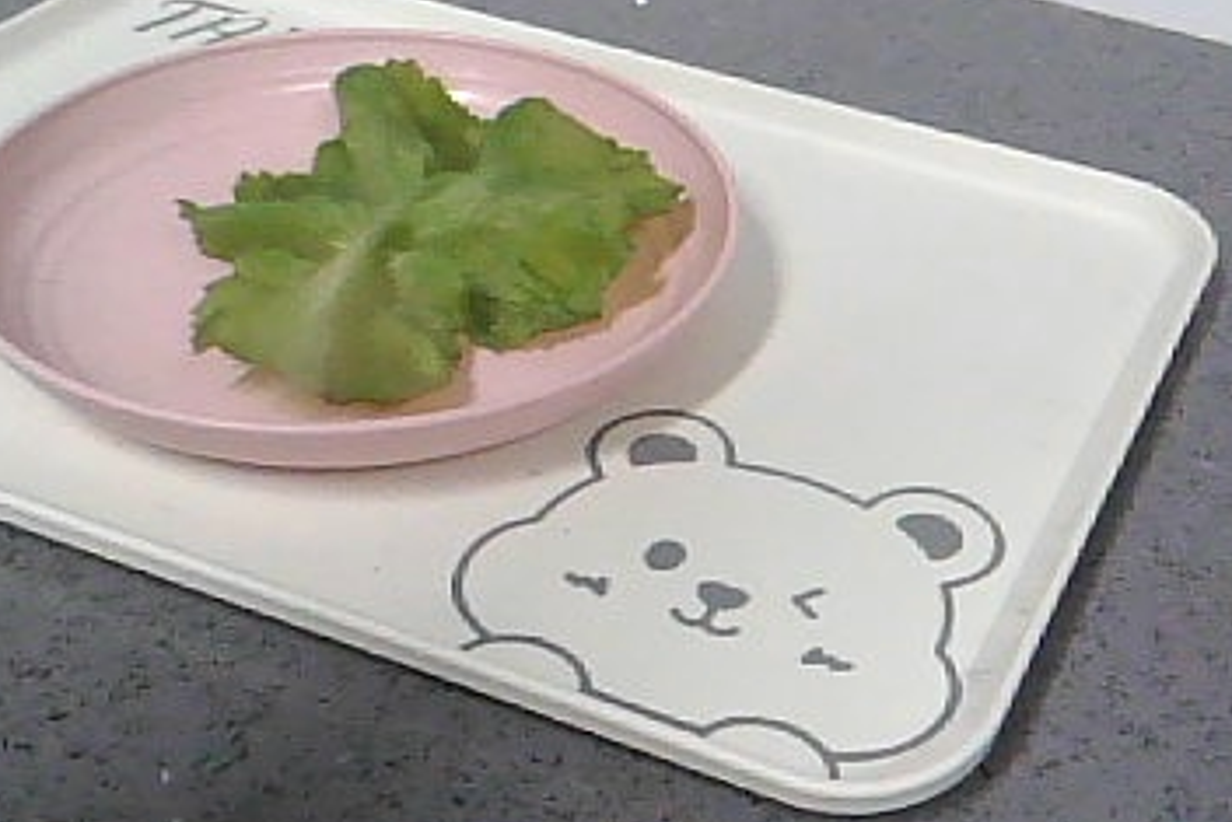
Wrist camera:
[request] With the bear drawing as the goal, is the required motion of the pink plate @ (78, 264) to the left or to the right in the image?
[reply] right
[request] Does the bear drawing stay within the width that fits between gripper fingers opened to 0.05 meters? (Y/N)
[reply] N
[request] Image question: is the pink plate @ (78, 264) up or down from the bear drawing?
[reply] up
